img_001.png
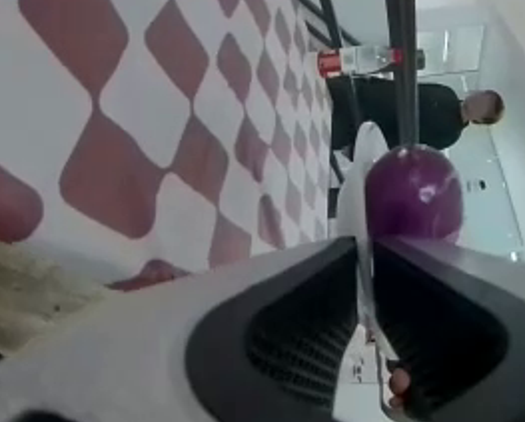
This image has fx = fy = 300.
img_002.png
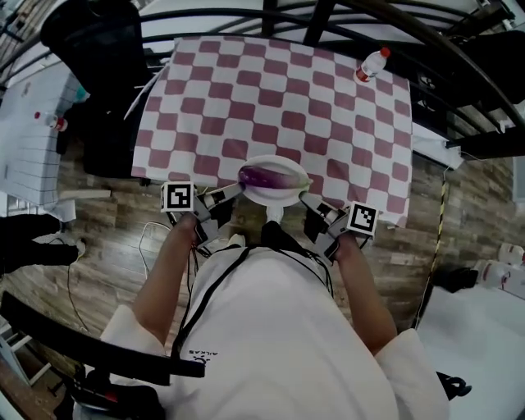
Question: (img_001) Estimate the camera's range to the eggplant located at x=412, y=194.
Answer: Roughly 107 mm.

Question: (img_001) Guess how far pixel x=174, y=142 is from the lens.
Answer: Roughly 305 mm.

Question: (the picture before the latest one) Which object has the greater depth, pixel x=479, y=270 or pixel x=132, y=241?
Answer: Pixel x=132, y=241.

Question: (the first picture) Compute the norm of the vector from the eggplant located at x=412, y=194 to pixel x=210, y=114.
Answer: Roughly 297 mm.

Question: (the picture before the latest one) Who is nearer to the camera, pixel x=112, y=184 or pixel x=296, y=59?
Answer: Pixel x=112, y=184.

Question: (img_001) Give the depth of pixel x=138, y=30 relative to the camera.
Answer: Roughly 240 mm.

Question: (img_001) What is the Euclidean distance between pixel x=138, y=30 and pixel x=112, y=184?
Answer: Roughly 133 mm.

